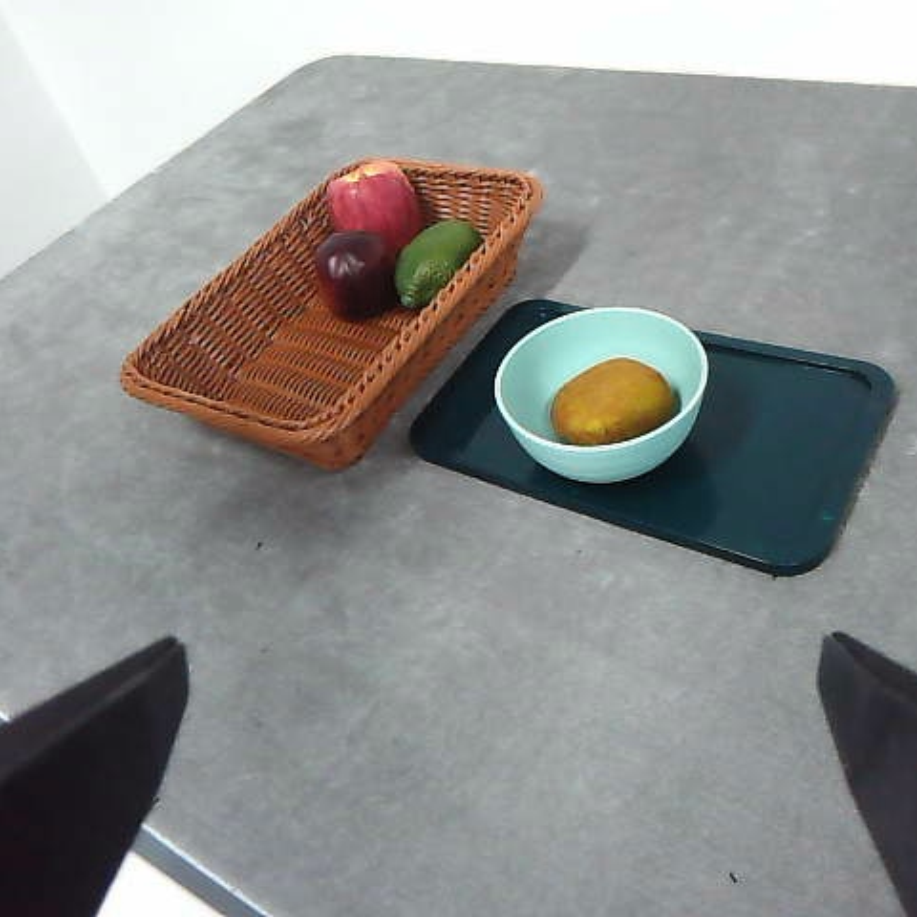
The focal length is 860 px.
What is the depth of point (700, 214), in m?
0.674
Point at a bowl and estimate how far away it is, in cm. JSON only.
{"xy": [535, 411], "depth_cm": 51.3}
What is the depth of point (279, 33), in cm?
107.3
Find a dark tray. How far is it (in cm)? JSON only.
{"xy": [793, 459], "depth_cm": 48.7}
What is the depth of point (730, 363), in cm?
55.1
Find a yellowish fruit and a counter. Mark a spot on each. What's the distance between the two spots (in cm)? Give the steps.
Yellowish fruit: at (612, 402), depth ≈ 48.7 cm
Counter: at (449, 631), depth ≈ 45.6 cm
Offset in the image plane ≈ 15.3 cm
Depth offset = 48.7 - 45.6 = 3.1 cm
Total distance = √(offset in the image plane² + depth offset²) = √(15.3² + 3.1²) = 15.6 cm
